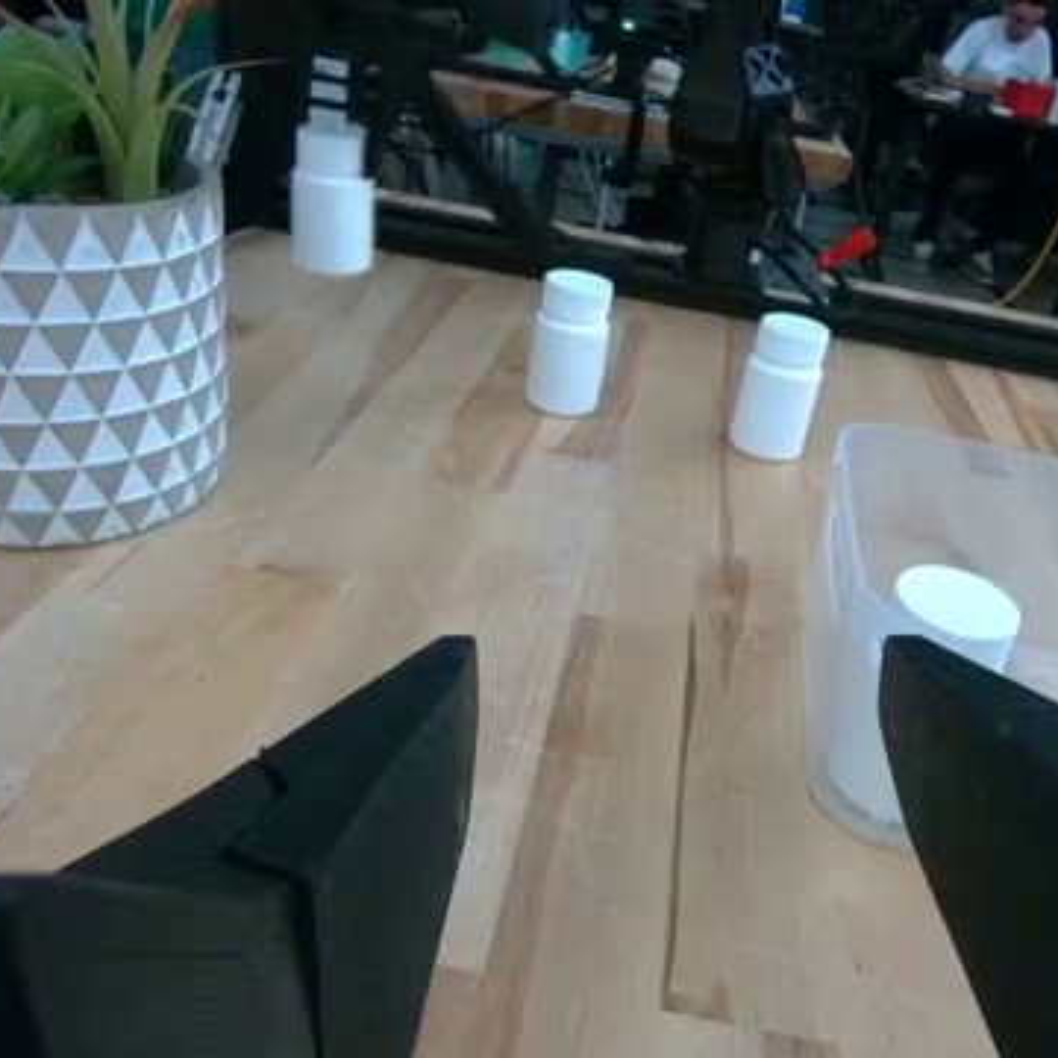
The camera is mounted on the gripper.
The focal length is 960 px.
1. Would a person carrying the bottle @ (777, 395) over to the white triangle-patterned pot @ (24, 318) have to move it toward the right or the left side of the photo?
Left.
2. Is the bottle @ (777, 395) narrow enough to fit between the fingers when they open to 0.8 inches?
Nope.
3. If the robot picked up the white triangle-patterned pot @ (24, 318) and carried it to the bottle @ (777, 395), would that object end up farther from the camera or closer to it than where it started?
Farther.
